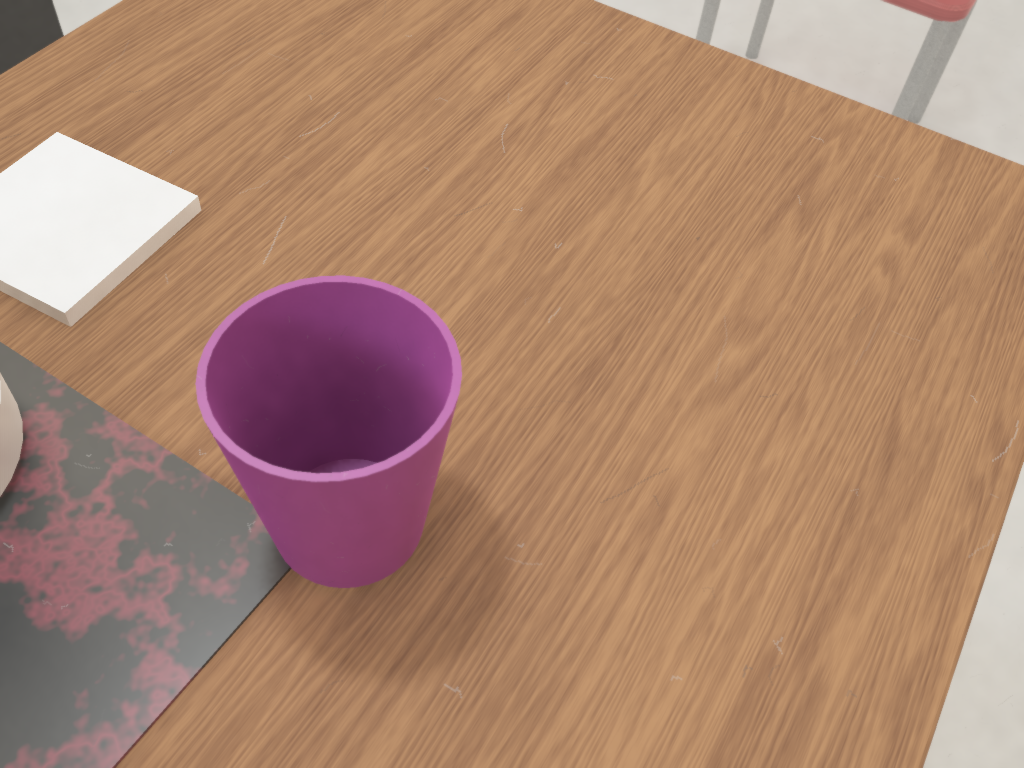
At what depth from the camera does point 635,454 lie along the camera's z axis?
436 mm

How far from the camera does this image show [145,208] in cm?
49.5

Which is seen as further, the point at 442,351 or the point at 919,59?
the point at 919,59

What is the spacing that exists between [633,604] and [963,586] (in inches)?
5.39

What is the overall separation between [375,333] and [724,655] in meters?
0.180

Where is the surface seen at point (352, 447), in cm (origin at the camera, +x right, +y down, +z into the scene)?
(-6.6, 2.6, 41.3)

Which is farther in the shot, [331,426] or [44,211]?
[44,211]

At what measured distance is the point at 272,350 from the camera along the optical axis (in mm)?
361

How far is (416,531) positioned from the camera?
378mm

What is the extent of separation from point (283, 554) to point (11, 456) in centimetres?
12.1

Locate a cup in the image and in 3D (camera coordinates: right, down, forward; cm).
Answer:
(334,413), at (-7.1, 1.2, 39.8)

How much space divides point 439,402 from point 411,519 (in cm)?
4.3

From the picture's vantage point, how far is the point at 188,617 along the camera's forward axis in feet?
1.230

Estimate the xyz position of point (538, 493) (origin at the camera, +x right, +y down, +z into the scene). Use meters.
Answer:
(0.011, 0.046, 0.421)

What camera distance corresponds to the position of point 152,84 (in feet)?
1.873

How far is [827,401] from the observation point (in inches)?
18.17

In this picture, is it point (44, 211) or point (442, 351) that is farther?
point (44, 211)

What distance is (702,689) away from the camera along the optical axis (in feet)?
1.224
